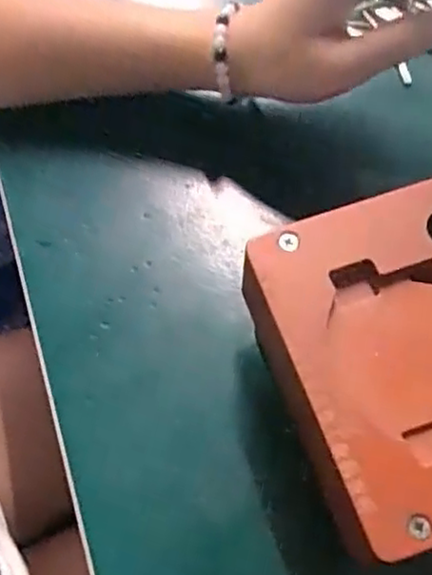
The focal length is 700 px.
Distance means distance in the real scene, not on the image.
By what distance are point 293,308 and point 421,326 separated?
1.80 inches

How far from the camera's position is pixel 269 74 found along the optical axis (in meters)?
0.310

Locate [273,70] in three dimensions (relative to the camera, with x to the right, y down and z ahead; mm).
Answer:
(25, -95, 307)

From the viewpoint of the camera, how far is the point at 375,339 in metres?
0.253

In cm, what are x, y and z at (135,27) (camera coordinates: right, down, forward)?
(-3.9, -12.5, 33.2)

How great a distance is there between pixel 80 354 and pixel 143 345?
29 millimetres

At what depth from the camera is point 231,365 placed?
1.042 ft

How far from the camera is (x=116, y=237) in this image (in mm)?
345

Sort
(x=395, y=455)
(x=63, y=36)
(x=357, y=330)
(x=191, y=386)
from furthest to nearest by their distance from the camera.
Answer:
(x=63, y=36) → (x=191, y=386) → (x=357, y=330) → (x=395, y=455)

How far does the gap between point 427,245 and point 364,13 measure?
0.189 metres

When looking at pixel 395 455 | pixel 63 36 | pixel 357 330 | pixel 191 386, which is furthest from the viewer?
pixel 63 36

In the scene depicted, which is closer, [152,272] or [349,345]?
[349,345]

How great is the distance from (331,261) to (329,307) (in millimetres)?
17

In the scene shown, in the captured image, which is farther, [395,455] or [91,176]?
[91,176]

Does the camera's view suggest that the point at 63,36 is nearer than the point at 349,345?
No

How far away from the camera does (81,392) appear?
31.1cm

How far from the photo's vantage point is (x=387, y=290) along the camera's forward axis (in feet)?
0.851

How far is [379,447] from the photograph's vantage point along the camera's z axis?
232 millimetres

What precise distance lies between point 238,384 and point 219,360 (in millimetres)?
14

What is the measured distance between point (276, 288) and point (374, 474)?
0.071 m

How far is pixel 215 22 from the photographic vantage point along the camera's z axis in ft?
1.036

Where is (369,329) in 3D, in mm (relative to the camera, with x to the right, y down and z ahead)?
(55, 15, 255)

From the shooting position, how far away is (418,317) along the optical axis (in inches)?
10.10
